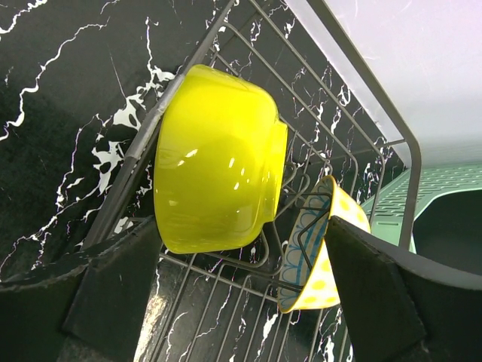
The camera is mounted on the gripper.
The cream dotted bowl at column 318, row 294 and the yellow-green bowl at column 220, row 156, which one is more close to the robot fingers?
The yellow-green bowl is nearest.
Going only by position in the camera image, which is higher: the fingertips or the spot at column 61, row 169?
In the camera image, the spot at column 61, row 169 appears higher than the fingertips.
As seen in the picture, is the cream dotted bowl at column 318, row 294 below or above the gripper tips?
In the picture, the cream dotted bowl at column 318, row 294 is below the gripper tips.
